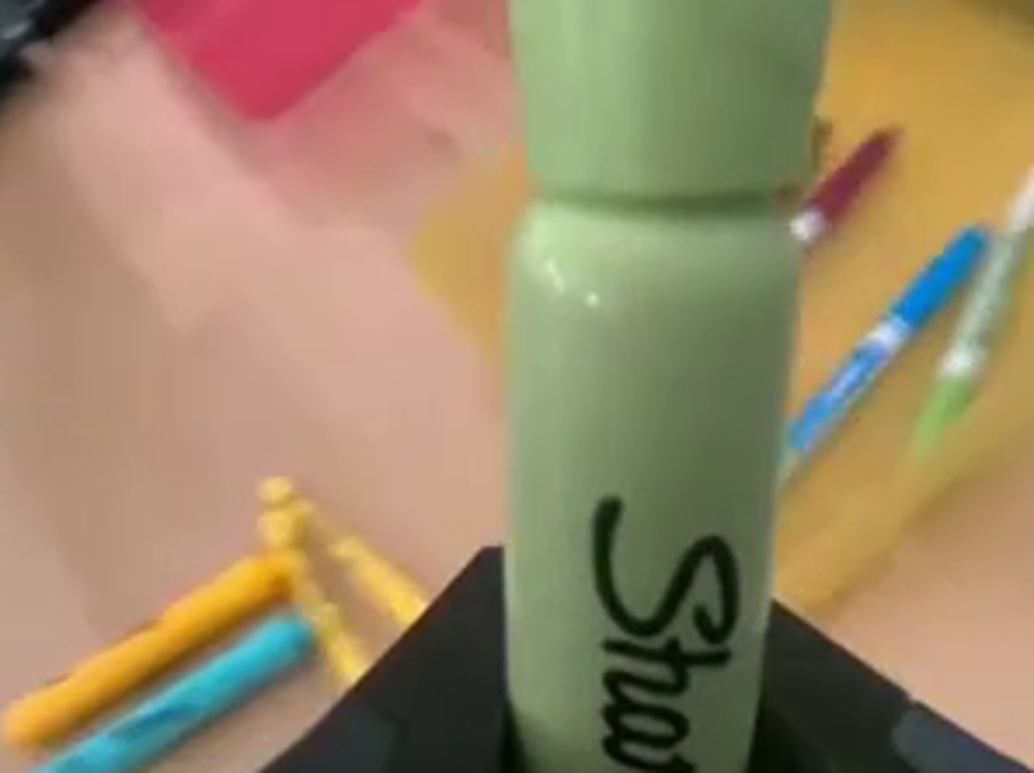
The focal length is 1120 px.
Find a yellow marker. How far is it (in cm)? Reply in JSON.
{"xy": [53, 712], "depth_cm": 41.6}
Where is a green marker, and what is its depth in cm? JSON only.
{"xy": [990, 301], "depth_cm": 37.2}
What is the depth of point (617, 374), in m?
0.06
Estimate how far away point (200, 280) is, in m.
0.52
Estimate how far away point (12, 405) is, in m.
0.52
